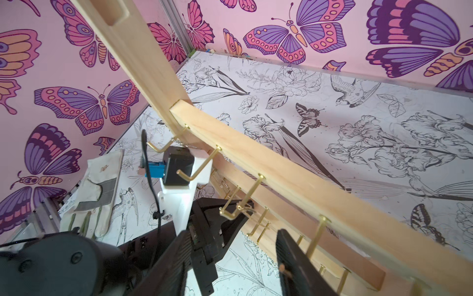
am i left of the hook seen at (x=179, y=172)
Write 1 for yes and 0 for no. 0
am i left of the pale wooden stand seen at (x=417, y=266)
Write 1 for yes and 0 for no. 1
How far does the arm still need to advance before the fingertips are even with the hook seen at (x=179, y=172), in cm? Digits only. 6.9
